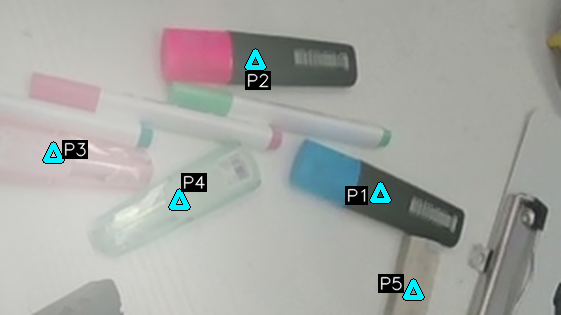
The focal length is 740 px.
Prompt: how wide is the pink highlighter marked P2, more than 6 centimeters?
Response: no

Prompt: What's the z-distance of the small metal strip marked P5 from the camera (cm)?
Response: 40

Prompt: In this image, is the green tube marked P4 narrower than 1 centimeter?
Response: no

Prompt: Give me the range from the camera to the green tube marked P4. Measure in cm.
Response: 35

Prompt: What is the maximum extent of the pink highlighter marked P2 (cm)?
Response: 10

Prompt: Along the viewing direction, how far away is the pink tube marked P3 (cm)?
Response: 32

